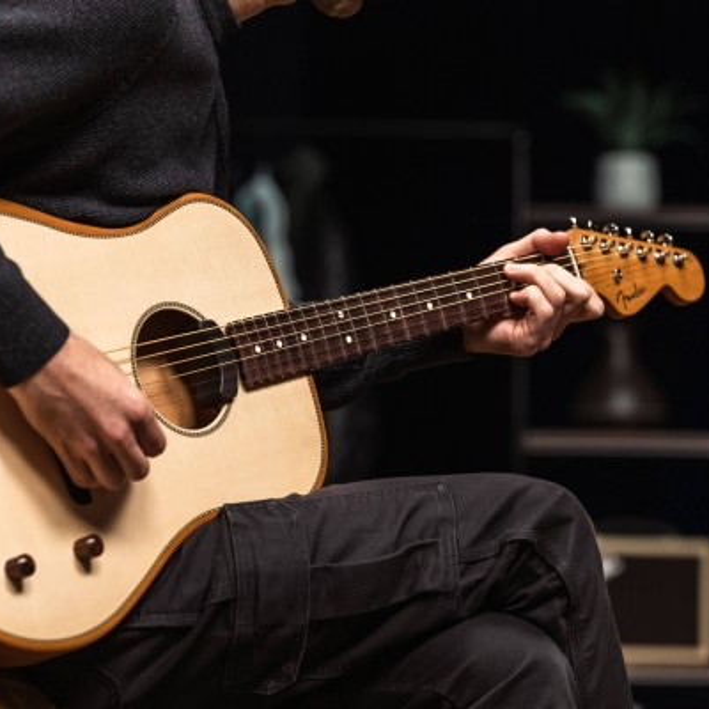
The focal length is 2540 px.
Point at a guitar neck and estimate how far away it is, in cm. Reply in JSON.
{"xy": [367, 323], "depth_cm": 275.5}
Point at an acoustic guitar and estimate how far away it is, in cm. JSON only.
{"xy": [195, 371], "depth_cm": 263.4}
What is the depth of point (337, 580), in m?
2.584
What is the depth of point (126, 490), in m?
2.531
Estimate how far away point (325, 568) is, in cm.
257.9
